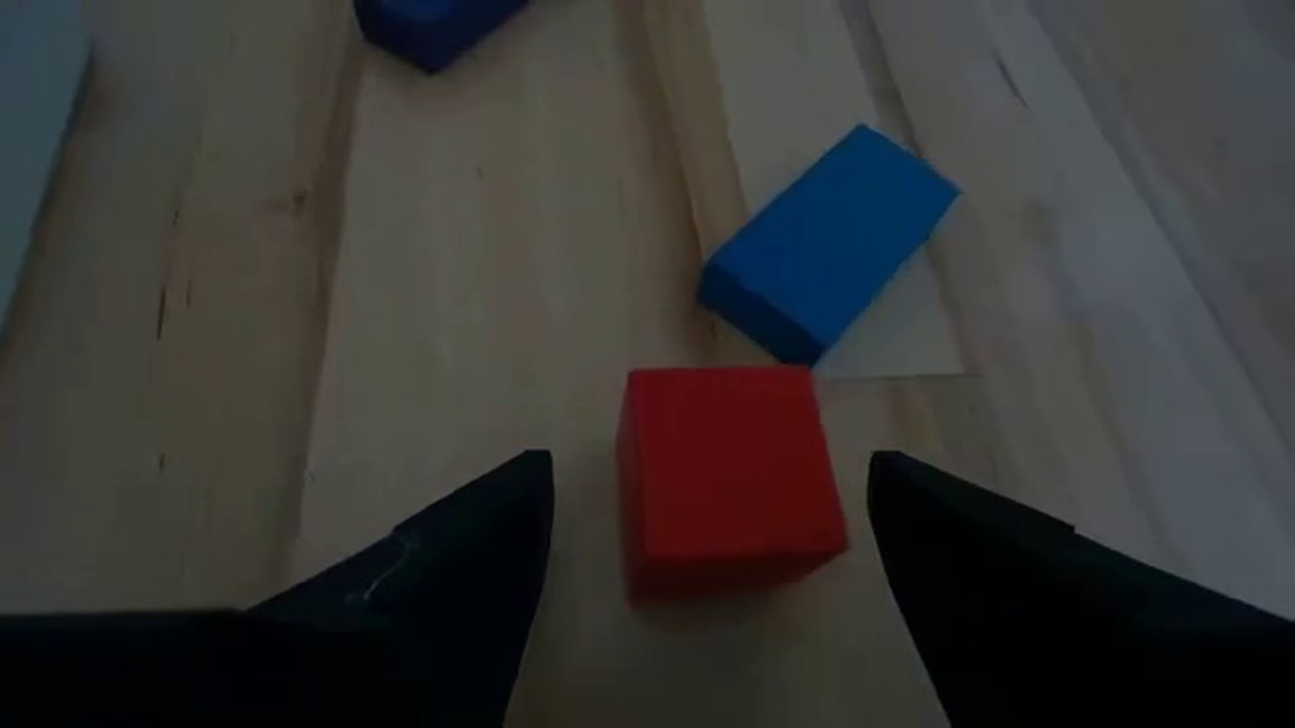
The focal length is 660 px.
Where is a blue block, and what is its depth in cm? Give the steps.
Position in the image: (802, 269)
Opposite edges: (775, 198), (878, 289)
Size in pixels = sqrt((878 - 775)^2 + (289 - 198)^2) = 137 px
Actual size: about 3.0 cm
Depth = focal length * actual size / size in pixels = 660 * 3.0 / 137 = 14.5 cm
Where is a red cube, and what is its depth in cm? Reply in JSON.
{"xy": [731, 504], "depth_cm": 9.3}
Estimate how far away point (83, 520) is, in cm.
10.8
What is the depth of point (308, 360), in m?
0.13
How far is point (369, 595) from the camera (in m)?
0.06
